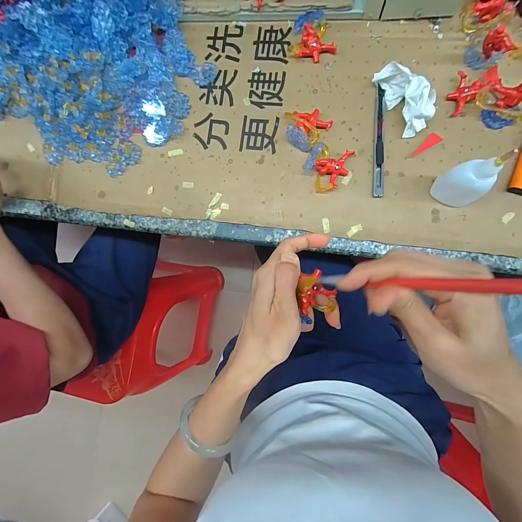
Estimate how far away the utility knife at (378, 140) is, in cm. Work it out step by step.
Edge pixels: (381, 86), (377, 198)
Physical size across the view ≈ 13.7 cm
Apparent size = √((381 - 377)² + (198 - 86)²) = 112 px
Focal length ≈ 270 px
Depth = focal length × physical size / apparent size = 270 × 13.7 / 112 = 33.0 cm
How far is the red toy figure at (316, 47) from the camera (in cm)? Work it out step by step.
Edge pixels: (300, 39), (336, 52)
Physical size across the view ≈ 4.8 cm
Apparent size = √((336 - 300)² + (52 - 39)²) = 38 px
Depth = focal length × physical size / apparent size = 270 × 4.8 / 38 = 34.1 cm
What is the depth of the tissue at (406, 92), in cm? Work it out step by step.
Edge pixels: (387, 64), (426, 127)
Physical size across the view ≈ 8.5 cm
Apparent size = √((426 - 387)² + (127 - 64)²) = 74 px
Depth = focal length × physical size / apparent size = 270 × 8.5 / 74 = 31.0 cm
